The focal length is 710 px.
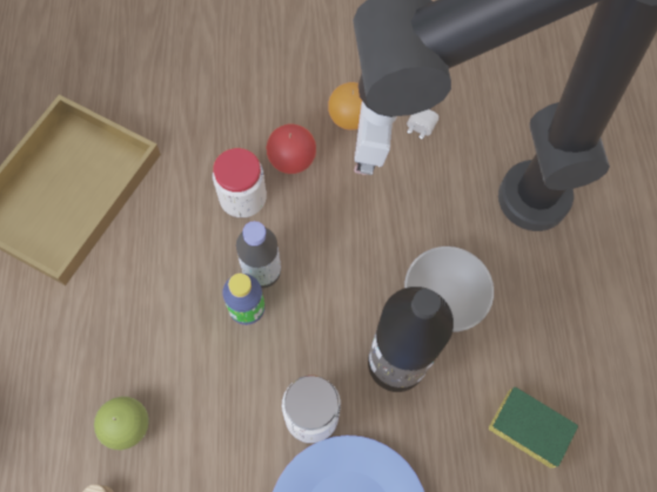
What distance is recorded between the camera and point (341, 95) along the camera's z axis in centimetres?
115.8

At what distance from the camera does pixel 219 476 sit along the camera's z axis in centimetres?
100.5

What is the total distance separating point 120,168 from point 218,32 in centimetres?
31.2

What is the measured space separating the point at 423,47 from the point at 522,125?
57.8 cm

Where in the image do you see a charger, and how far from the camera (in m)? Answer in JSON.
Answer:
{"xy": [422, 122], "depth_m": 1.193}

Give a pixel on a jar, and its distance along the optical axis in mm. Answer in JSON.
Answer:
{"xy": [240, 182], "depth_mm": 1059}

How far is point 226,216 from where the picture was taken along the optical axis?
1.15m

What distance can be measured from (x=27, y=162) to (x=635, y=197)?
1.00 meters

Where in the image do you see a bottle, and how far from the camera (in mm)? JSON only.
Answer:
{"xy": [243, 298], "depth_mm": 1001}

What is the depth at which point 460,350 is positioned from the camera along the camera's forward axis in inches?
42.39

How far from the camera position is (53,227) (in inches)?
44.73

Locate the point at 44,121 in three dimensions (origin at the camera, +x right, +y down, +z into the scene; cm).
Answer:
(-46.2, -20.3, 117.4)

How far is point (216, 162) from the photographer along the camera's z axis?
1.07 m

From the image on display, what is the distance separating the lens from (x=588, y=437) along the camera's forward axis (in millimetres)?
1032

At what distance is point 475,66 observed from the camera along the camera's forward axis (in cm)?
126.7

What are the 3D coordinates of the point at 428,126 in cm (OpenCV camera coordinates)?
(16.7, -20.1, 119.1)
